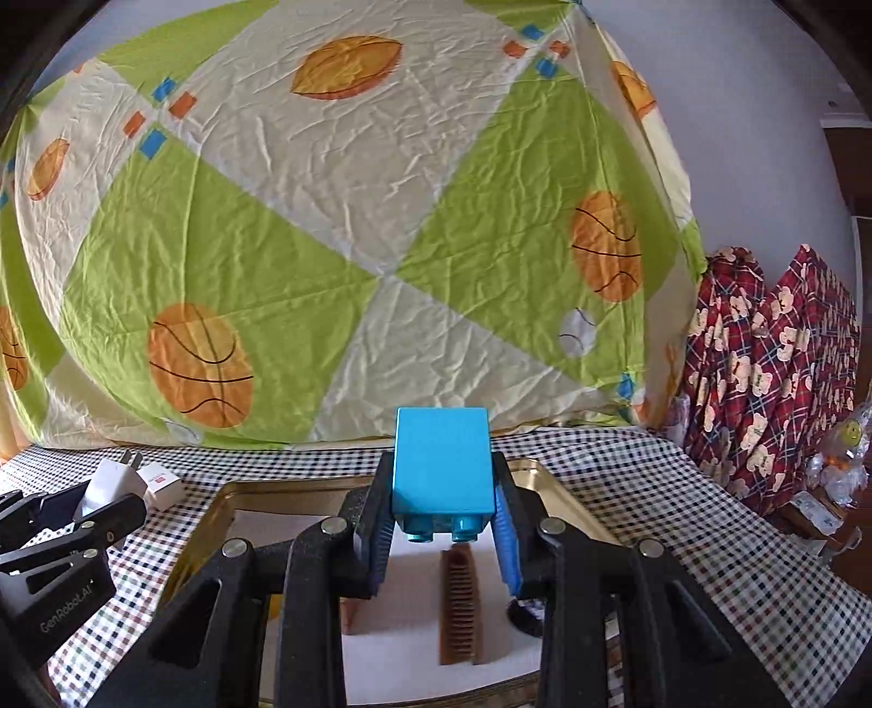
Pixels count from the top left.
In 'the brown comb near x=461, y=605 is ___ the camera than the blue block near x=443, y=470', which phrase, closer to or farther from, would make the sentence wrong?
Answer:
Closer to
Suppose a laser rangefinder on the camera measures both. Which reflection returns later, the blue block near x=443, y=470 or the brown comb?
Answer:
The brown comb
